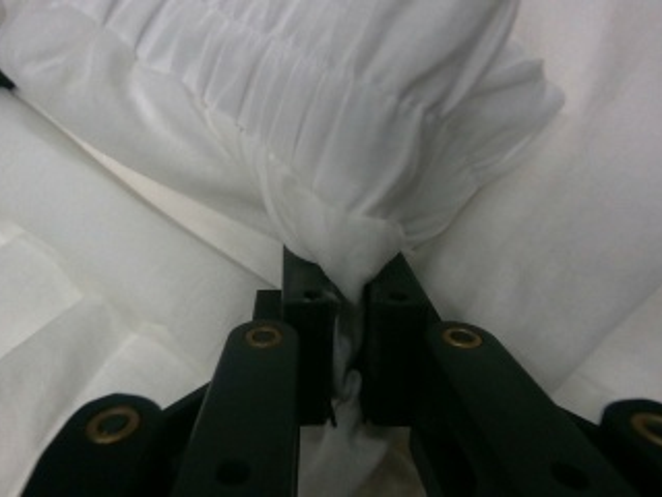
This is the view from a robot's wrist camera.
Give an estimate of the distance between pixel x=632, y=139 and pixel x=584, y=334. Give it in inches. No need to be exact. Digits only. 2
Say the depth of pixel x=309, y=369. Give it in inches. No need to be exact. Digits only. 3
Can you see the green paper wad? no
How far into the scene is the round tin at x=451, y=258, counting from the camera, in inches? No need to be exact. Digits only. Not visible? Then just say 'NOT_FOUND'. NOT_FOUND
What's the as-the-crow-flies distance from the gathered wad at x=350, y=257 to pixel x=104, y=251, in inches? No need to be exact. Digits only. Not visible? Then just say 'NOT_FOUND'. 3
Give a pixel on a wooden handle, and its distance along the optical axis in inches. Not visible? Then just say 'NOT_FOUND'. NOT_FOUND
